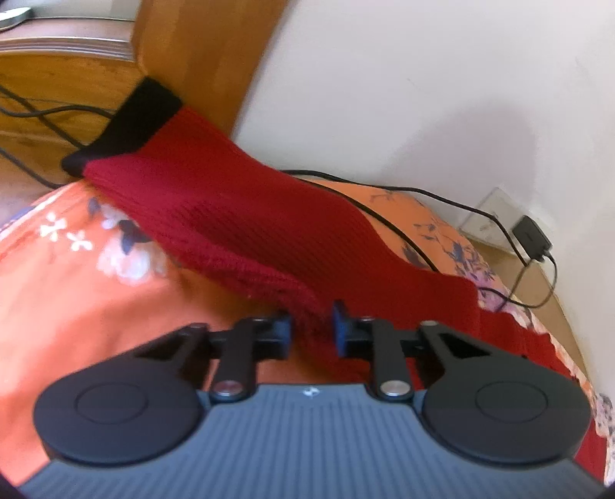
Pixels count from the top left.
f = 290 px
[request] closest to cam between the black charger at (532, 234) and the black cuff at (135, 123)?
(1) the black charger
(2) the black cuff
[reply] (2)
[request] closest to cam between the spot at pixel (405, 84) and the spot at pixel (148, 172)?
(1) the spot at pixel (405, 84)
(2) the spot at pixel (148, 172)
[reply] (2)
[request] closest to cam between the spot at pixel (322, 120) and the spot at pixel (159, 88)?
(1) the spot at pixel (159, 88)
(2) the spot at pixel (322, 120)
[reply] (1)
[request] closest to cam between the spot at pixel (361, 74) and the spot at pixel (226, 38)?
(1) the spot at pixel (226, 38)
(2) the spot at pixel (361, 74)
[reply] (1)
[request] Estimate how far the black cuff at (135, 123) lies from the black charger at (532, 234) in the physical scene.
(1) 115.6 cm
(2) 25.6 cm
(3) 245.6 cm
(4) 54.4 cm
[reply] (4)
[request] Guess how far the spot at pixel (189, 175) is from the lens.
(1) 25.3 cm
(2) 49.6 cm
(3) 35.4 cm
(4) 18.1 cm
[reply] (4)
